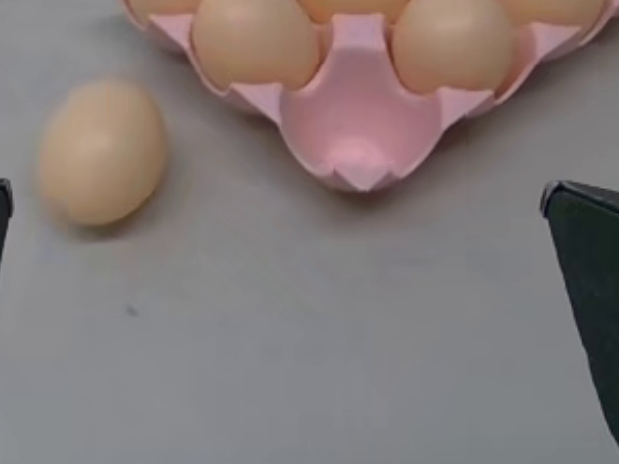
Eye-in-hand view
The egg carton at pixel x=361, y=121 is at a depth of 25.8 cm.
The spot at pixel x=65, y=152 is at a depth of 22.8 cm.
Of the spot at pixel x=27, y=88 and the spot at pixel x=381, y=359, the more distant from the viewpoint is the spot at pixel x=27, y=88.
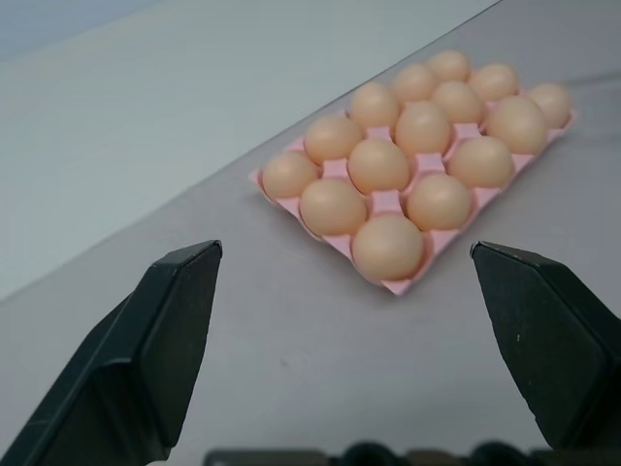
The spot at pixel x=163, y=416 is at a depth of 6.7 cm.
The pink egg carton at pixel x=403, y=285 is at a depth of 21.7 cm.
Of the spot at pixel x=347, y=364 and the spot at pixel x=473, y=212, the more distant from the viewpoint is the spot at pixel x=473, y=212.
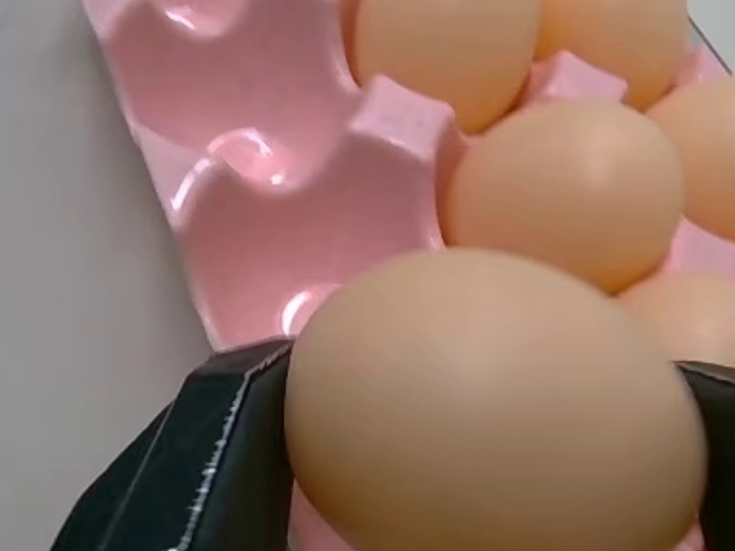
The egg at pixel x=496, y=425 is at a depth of 7.5 cm.
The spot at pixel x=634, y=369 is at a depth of 8.1 cm.
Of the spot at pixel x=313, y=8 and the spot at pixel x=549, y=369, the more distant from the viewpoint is the spot at pixel x=313, y=8.
